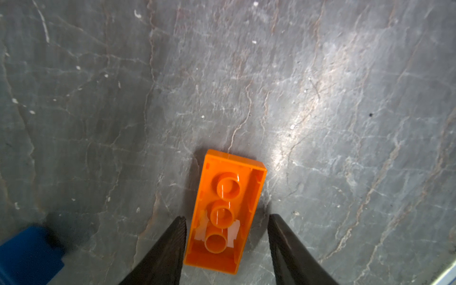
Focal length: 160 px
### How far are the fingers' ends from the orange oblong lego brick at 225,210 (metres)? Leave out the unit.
0.015

